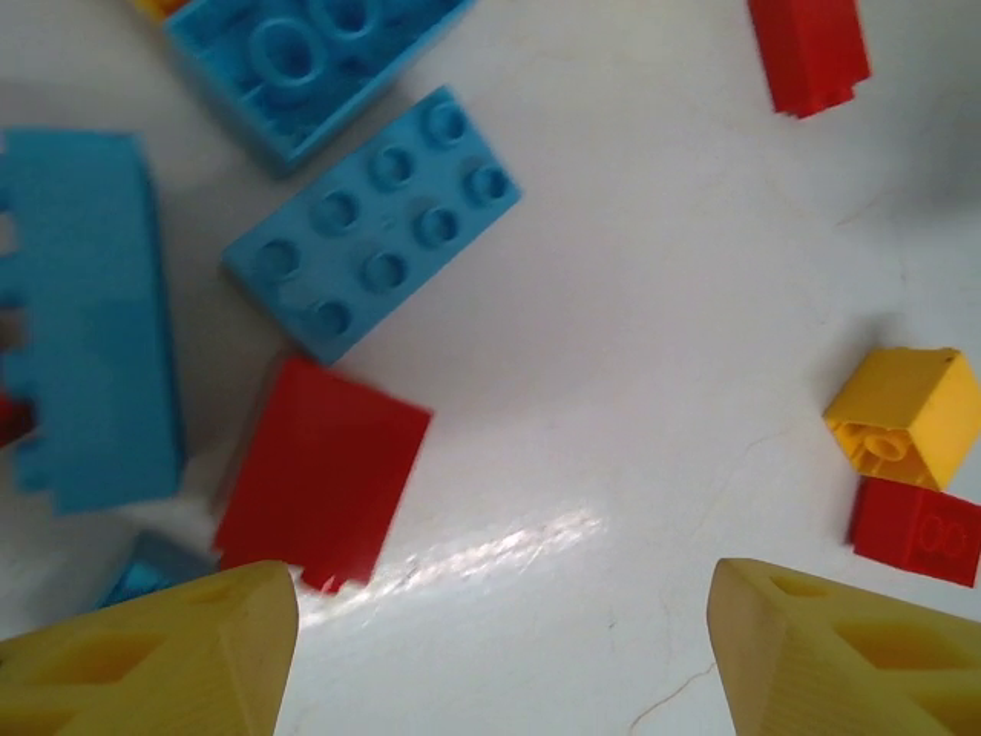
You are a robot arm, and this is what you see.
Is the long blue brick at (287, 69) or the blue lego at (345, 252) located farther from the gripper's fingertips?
The long blue brick.
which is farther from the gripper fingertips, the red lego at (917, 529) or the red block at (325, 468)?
The red lego.
